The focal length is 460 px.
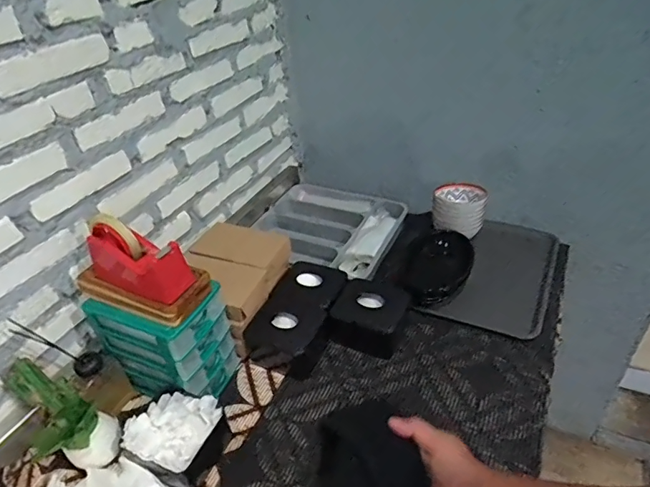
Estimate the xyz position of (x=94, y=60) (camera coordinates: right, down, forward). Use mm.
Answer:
(-375, -298, 747)

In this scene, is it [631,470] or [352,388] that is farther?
[631,470]

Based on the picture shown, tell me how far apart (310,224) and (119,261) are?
0.572 meters

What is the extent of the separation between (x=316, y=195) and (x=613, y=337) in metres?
1.086

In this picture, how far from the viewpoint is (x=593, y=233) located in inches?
49.71

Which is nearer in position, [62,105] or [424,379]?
[62,105]

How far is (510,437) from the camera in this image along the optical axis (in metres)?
0.736

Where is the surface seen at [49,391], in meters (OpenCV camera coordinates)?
(-0.430, 0.231, 0.717)

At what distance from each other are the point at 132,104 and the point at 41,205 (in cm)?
24.1

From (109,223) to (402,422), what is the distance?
498 millimetres

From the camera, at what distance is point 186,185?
100.4cm

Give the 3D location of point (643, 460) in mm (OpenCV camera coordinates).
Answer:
(1092, 746, 1576)

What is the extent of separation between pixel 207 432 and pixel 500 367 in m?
0.523

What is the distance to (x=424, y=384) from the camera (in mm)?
828

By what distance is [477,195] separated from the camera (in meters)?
1.157

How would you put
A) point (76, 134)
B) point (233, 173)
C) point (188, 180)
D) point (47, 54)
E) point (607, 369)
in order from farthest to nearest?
point (607, 369)
point (233, 173)
point (188, 180)
point (76, 134)
point (47, 54)

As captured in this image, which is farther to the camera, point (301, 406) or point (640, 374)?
point (640, 374)

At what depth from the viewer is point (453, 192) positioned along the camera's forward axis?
3.831 feet

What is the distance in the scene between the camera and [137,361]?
2.608ft

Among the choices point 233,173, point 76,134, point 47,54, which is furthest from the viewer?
point 233,173

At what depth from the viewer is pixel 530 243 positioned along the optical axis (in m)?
1.196

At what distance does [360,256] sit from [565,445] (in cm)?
121.1

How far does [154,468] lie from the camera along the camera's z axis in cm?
68.3
